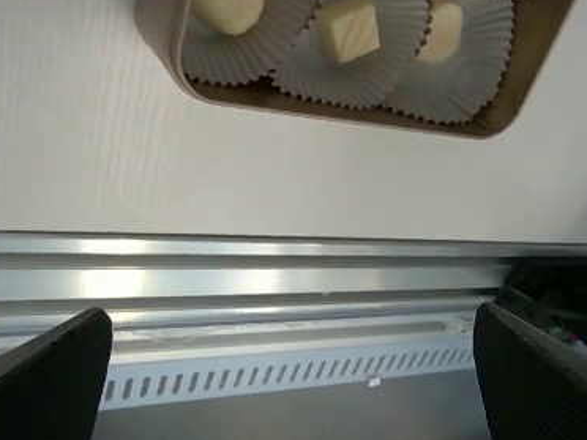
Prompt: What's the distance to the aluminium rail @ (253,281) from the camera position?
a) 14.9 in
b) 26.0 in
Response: a)

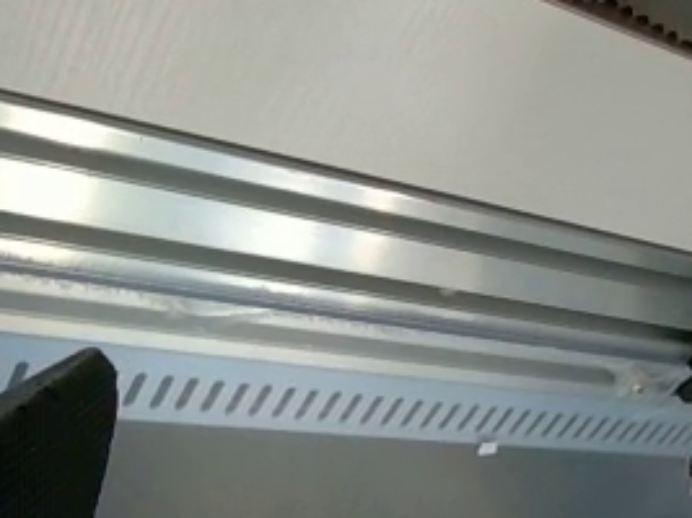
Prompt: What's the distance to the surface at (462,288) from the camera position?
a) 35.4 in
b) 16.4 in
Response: b)

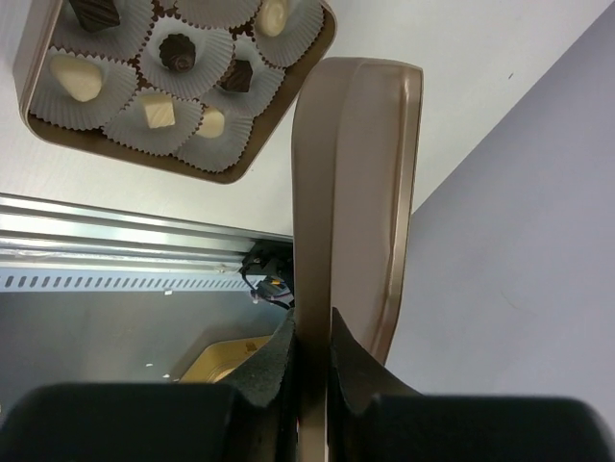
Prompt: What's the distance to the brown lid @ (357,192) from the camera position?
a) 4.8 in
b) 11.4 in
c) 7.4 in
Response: c)

